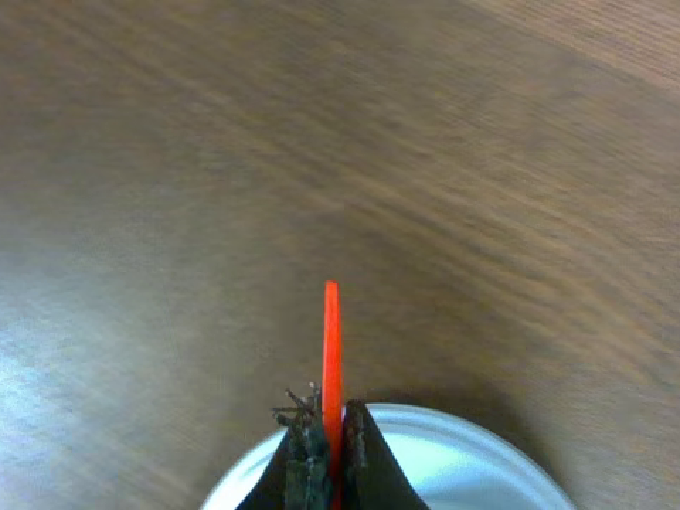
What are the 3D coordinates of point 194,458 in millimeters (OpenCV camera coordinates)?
(-61, 85, 192)

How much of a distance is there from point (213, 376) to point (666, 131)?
0.676 feet

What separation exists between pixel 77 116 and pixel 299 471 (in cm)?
21.4

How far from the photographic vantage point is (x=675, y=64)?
0.584 feet

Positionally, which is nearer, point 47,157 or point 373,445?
point 373,445

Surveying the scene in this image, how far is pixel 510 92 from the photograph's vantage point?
186 mm

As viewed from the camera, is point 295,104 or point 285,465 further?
point 295,104

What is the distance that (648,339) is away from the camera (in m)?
0.17

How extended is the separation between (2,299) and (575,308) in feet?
0.82

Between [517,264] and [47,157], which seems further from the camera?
[47,157]

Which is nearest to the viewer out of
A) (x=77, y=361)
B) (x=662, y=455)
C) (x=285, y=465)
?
(x=285, y=465)

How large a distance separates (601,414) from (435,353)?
0.06 m

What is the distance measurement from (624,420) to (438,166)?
11.9 cm

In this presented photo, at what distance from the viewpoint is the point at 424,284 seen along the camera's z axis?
18.4cm

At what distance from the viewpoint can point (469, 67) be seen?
190 millimetres

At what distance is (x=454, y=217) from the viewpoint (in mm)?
185

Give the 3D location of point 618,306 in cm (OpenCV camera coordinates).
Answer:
(10.5, 2.0, 17.3)

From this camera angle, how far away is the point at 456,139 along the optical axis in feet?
0.62

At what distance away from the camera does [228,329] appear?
19.4 cm

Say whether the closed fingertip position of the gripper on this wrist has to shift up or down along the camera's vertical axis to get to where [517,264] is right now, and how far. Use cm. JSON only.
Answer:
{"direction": "up", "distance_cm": 3.1}

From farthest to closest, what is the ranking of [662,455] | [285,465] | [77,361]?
1. [77,361]
2. [662,455]
3. [285,465]

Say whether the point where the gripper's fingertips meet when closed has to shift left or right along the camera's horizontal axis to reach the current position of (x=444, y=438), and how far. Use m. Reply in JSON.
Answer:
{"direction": "right", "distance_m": 0.034}

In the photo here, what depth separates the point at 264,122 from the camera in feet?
0.66

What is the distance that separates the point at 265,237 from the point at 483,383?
0.347 feet

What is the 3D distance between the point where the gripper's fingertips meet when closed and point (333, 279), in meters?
0.10

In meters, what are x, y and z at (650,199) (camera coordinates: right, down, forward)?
(0.119, -0.021, 0.175)

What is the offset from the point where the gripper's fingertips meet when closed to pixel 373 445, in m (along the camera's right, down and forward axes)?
(0.005, -0.005, -0.023)
